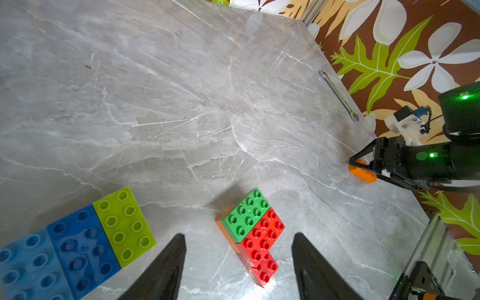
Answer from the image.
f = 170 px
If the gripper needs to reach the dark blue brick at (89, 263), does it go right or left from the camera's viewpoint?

Left

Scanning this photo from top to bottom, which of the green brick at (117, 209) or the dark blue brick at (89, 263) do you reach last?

The dark blue brick

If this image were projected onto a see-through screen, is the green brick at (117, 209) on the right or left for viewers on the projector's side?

Left

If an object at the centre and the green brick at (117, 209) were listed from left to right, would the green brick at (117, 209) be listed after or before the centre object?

Before

